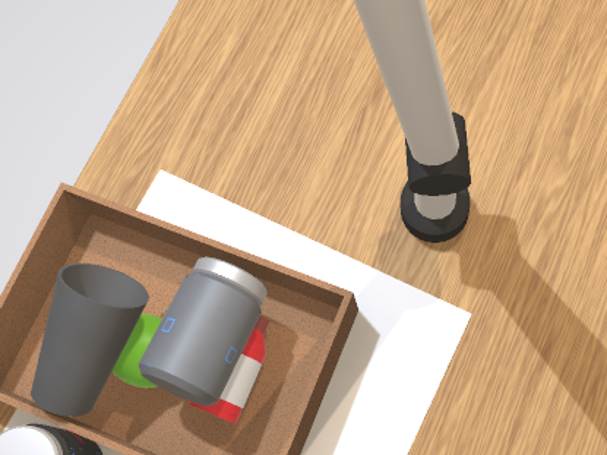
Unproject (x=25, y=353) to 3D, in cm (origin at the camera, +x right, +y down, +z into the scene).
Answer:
(-26.9, 12.2, 88.4)

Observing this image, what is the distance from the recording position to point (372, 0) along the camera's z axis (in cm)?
47.2

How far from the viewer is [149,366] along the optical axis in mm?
741

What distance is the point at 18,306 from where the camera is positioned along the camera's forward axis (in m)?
0.852

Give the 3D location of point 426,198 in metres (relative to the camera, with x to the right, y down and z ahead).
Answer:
(0.111, -0.026, 0.789)

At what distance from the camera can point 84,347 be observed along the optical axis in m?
0.747

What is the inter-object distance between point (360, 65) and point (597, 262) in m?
0.322

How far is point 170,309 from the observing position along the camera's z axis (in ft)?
2.518

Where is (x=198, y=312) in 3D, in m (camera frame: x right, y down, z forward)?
(-0.088, 0.071, 0.750)

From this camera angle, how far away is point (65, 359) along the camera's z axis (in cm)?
75.2

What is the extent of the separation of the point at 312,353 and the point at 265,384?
5.2 cm

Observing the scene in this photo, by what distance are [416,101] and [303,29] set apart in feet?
1.303

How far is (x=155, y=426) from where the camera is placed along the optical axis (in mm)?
846

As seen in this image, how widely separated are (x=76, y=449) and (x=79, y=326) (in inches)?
4.62

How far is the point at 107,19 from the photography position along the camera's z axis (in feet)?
6.681

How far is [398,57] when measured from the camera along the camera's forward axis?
1.748 feet
